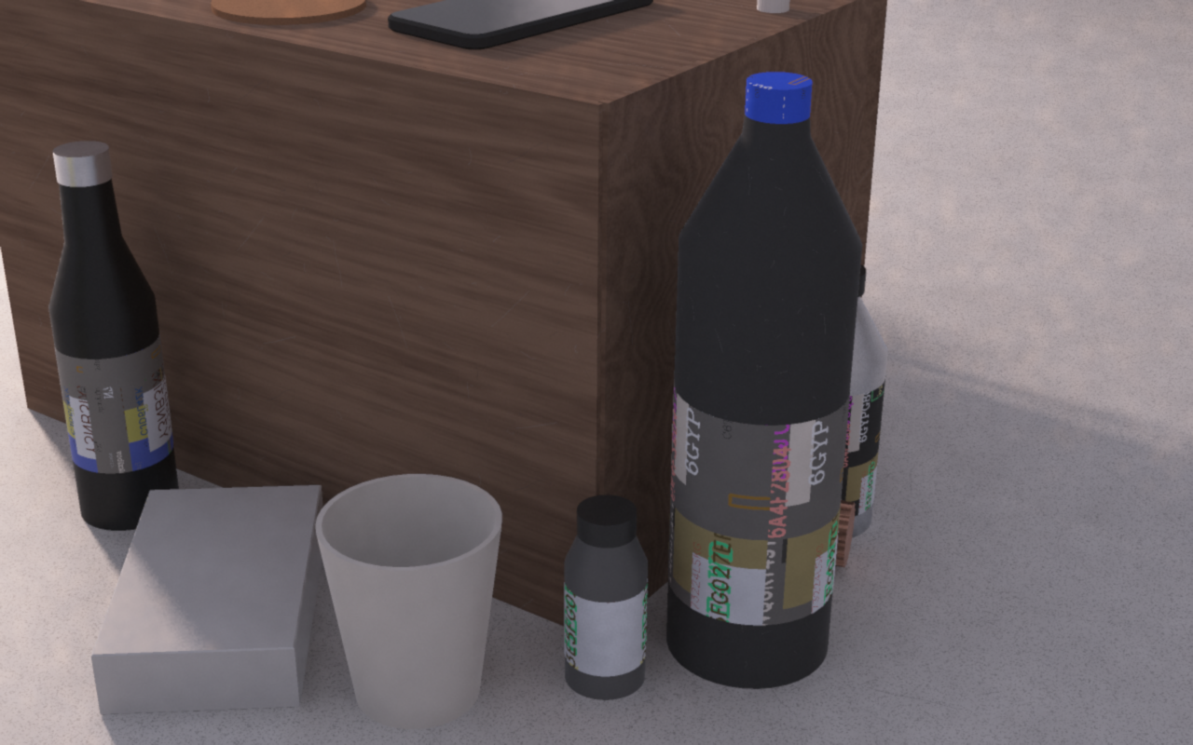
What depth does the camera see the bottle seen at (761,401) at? ~75.6 cm
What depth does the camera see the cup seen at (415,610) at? ~75.5 cm
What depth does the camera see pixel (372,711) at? ~80.1 cm
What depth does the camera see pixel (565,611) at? ~81.6 cm
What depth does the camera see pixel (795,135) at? ~73.0 cm
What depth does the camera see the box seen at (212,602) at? ~83.1 cm
